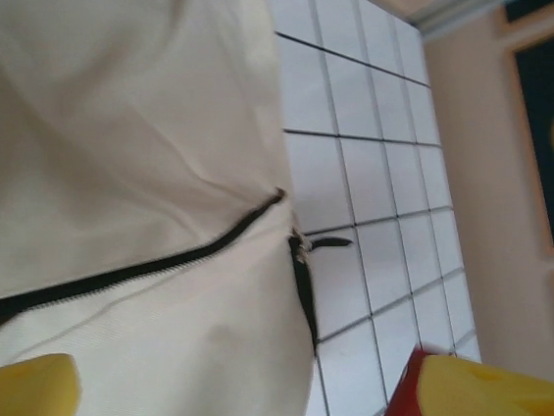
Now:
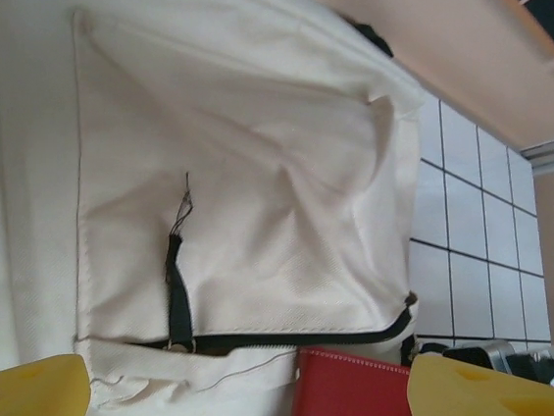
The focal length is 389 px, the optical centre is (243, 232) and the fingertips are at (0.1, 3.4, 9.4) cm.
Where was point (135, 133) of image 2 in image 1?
out of view
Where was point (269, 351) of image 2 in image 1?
[86, 301]
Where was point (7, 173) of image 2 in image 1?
out of view
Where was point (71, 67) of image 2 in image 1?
out of view
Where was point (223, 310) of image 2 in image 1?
out of view
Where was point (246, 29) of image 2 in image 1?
out of view
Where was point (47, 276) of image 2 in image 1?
out of view
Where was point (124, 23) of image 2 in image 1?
out of view
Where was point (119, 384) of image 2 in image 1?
out of view
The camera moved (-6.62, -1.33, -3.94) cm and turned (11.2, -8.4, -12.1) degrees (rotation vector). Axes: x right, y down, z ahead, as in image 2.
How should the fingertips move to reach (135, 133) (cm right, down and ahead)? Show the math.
In image 1: out of view, so can't triangulate
Depth by eye ≈ 18.4 cm
Right of the camera = (x - centre x) · depth / focal length = (135 - 243) · 18.4 / 389 = -5.1 cm
Down from the camera = (y - centre y) · depth / focal length = (133 - 232) · 18.4 / 389 = -4.7 cm
From the fingertips = (right, down, depth) - fingertips = (-5.1, -4.7, 18.4) - (0.1, 3.4, 9.4) = (-5.2, -8.1, 9.0) cm
Between the fingers? no
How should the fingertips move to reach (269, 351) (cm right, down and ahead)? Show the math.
In image 1: (86, 301)
Lens distortion: small
Without the rotation = (86, 301) rotated by (-11.2, 8.4, 12.1) degrees = (125, 348)
Parallax in x = 125 - 269 = -144 px
Pixels from centre = 125 - 243 = -118 px
Depth = (focal length · move right - pixels from centre · move ahead) / parallax = (389 · (-6.62) - (-118) · (-3.94)) / (-144) = (-2575.18 - 464.92) / (-144) = -3040.1 / (-144) = 21.1 cm
Right of the camera = (x - centre x) · depth / focal length = (269 - 243) · 21.1 / 389 = 1.4 cm
Down from the camera = (y - centre y) · depth / focal length = (351 - 232) · 21.1 / 389 = 6.5 cm
From the fingertips = (right, down, depth) - fingertips = (1.4, 6.5, 21.1) - (0.1, 3.4, 9.4) = (1.3, 3.1, 11.7) cm
Between the fingers? no
